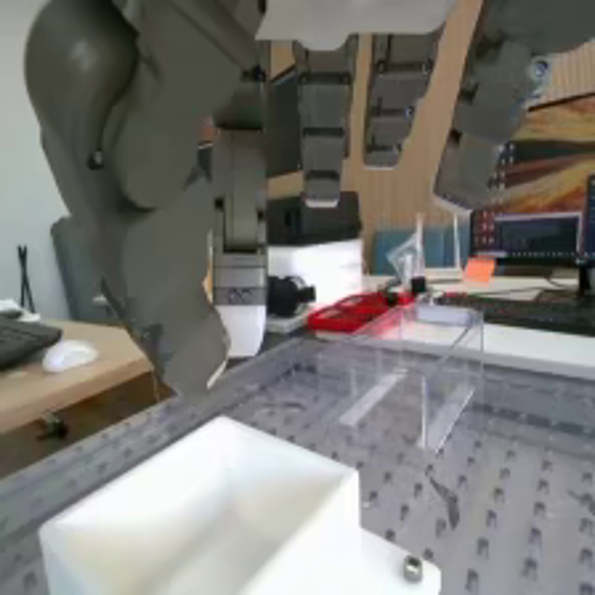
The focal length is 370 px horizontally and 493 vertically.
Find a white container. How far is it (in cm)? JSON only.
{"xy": [229, 506], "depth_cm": 22.1}
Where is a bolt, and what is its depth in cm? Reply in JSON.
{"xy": [413, 567], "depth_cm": 19.9}
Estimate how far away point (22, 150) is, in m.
2.834
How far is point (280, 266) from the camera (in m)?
1.212
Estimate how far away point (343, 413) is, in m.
0.332
